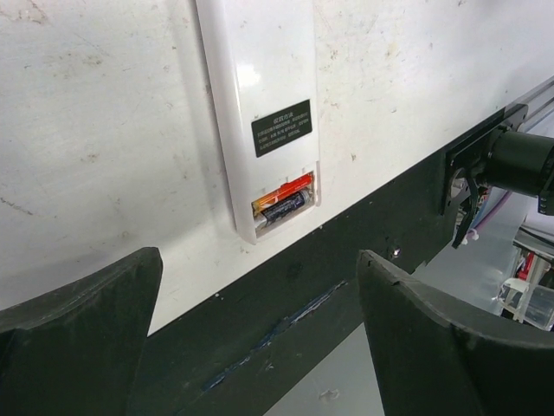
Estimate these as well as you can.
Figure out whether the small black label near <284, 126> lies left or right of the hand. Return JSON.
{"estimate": "right"}

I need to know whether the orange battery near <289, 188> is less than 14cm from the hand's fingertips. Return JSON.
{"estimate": true}

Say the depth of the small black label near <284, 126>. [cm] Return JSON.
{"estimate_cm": 17.6}

